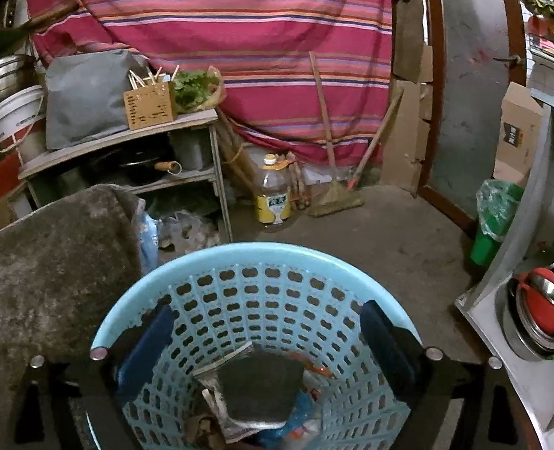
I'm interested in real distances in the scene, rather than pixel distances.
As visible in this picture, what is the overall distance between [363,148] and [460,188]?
2.007ft

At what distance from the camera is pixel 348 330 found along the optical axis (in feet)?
0.732

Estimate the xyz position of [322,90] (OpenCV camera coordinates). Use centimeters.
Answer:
(23.4, -67.3, 108.7)

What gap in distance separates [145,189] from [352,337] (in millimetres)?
780

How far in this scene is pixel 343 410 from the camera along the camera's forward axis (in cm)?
21.5

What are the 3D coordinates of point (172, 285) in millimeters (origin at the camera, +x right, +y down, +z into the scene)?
(-99, 57, 214)

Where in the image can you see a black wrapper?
[260, 390]

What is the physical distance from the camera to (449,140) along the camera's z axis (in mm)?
1049

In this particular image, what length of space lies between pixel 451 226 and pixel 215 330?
4.433ft

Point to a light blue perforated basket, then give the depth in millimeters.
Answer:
(256, 258), 239 millimeters

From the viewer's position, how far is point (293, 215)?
1.196 meters

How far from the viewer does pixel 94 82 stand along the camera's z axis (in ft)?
1.761

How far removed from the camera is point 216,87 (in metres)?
0.824

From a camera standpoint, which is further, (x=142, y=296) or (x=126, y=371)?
(x=142, y=296)

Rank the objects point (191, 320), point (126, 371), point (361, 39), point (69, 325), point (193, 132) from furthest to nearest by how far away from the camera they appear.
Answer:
point (361, 39)
point (193, 132)
point (191, 320)
point (69, 325)
point (126, 371)

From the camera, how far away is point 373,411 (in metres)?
0.161

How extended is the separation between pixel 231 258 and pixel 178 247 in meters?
0.786

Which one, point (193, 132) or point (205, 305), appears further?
point (193, 132)

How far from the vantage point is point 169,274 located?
0.208m
